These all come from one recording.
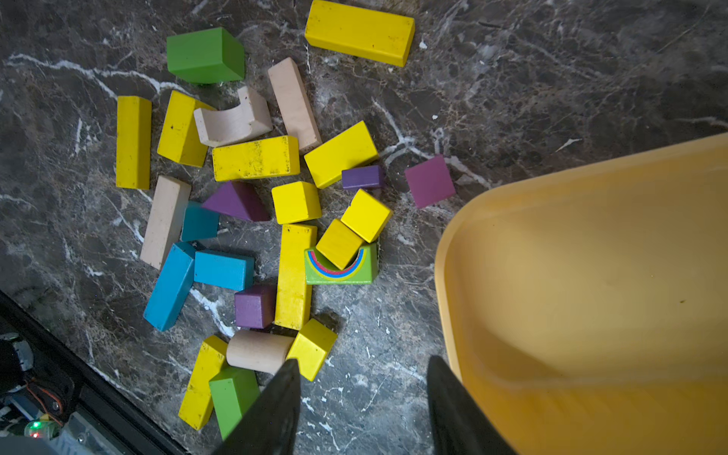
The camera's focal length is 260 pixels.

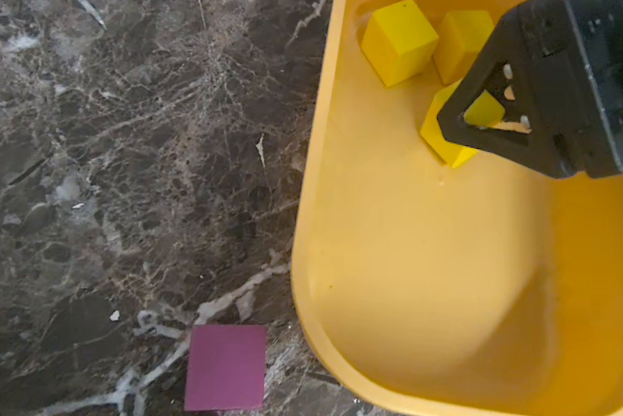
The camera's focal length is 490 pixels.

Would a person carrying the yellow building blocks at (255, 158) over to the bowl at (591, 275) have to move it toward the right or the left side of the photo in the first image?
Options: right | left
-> right
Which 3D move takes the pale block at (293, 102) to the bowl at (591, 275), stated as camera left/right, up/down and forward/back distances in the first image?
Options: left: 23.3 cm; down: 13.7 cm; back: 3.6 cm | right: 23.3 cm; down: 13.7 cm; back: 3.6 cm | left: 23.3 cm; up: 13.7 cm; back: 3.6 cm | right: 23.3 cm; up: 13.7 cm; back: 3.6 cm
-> right: 23.3 cm; down: 13.7 cm; back: 3.6 cm
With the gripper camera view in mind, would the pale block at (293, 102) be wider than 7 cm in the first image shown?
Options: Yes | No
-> No
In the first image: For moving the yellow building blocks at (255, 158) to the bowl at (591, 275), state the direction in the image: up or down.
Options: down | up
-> down
